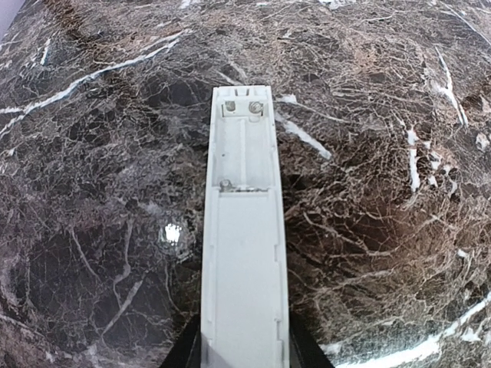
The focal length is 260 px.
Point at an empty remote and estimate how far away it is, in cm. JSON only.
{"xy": [244, 231], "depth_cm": 9.2}
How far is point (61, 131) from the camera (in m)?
0.16
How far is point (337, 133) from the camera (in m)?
0.14
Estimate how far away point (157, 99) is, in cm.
15.5
